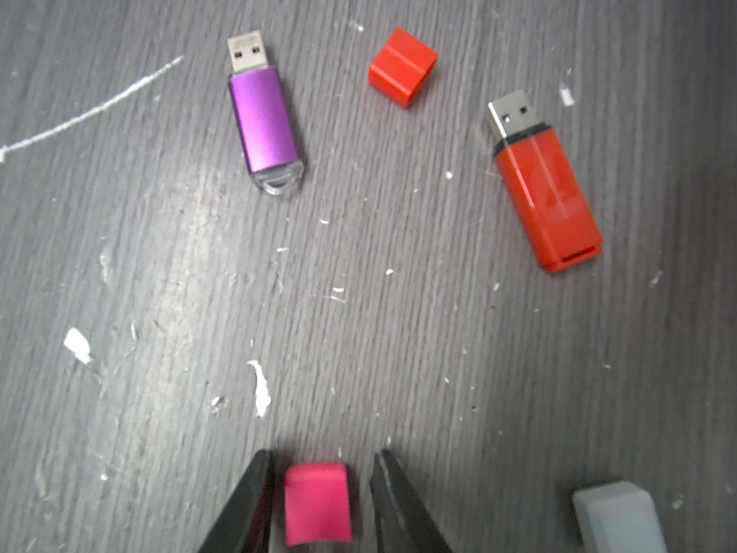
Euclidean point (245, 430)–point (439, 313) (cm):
6.8
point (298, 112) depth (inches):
4.3
